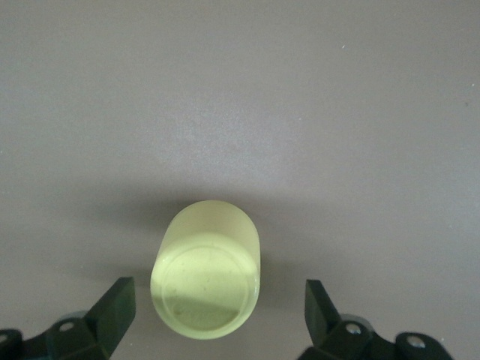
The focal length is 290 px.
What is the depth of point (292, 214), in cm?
23.3
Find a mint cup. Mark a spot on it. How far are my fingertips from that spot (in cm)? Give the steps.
Where the fingertips would meet: at (222, 286), depth ≈ 16.4 cm
Mint cup: at (205, 274), depth ≈ 14.4 cm
Forward = object depth - fingertip depth = 14.4 - 16.4 = -2.0 cm
Right of the fingertips ≈ -0.7 cm
Down from the fingertips ≈ -1.3 cm
Straight-line distance = √(forward² + right² + down²) = √((-2.0)² + (-0.7)² + (-1.3)²) = 2.5 cm
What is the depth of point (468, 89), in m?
0.24
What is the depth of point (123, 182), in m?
0.22
